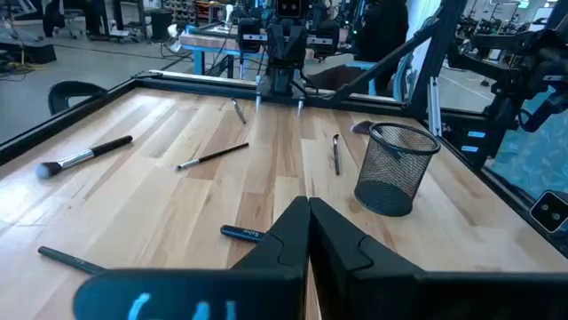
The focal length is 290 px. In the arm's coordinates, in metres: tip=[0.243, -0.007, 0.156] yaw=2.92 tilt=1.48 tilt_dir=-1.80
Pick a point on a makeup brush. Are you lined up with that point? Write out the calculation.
Makeup brush: pixel (48, 169)
Where the gripper would land if lowered vertically: below the picture
Error right in the picture ≈ -0.301 m
Error up in the picture ≈ 0.232 m
Picture right, in the arm's axes = (cos(yaw), sin(yaw)) = (cos(2.92), sin(2.92)) = (-0.976, 0.220)
Picture up, in the arm's axes = (-sin(yaw), cos(yaw)) = (-0.220, -0.976)
Move = error right × picture right + error up × picture up = -0.301 × (-0.976, 0.220) + 0.232 × (-0.220, -0.976) = (0.243, -0.293) m
Target = tip + move = (0.243, -0.007) + (0.243, -0.293) = (0.486, -0.300) m
Distance to move = √(0.243² + (-0.293)²) = 0.381 m
Lined up (within 0.02 m)? 0.381 ≥ 0.02, so no
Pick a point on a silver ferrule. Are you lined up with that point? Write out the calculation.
Silver ferrule: pixel (83, 156)
Where the gripper would land if lowered vertically: below the picture
Error right in the picture ≈ -0.285 m
Error up in the picture ≈ 0.277 m
Picture right, in the arm's axes = (cos(yaw), sin(yaw)) = (cos(2.92), sin(2.92)) = (-0.976, 0.220)
Picture up, in the arm's axes = (-sin(yaw), cos(yaw)) = (-0.220, -0.976)
Move = error right × picture right + error up × picture up = -0.285 × (-0.976, 0.220) + 0.277 × (-0.220, -0.976) = (0.217, -0.333) m
Target = tip + move = (0.243, -0.007) + (0.217, -0.333) = (0.460, -0.340) m
Distance to move = √(0.217² + (-0.333)²) = 0.397 m
Lined up (within 0.02 m)? 0.397 ≥ 0.02, so no
